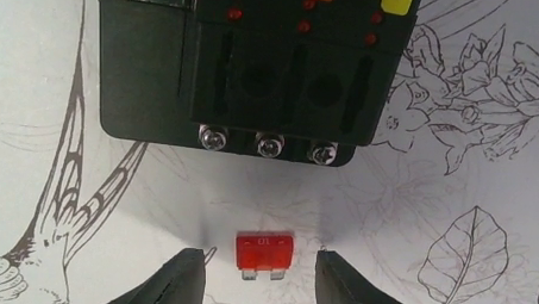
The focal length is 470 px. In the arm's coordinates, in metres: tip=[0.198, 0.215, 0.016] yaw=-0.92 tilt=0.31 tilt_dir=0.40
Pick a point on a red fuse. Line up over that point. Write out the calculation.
Red fuse: at (261, 252)
Spot straight below the gripper: (248, 249)
Gap right in the image ≈ 0.005 m
Gap up in the image ≈ -0.002 m
Image right, in the arm's axes = (cos(yaw), sin(yaw)) = (cos(-0.92), sin(-0.92)) = (0.606, -0.796)
Image up, in the arm's axes = (-sin(yaw), cos(yaw)) = (0.796, 0.606)
Move = gap right * image right + gap up * image up = 0.005 * (0.606, -0.796) + (-0.002) * (0.796, 0.606) = (0.001, -0.005) m
Goal = tip + move = (0.198, 0.215) + (0.001, -0.005) = (0.199, 0.210) m
Length of the move = sqrt(0.001^2 + (-0.005)^2) = 0.005 m
Lined up to begin with (within 0.02 m)? 0.005 < 0.02, so yes
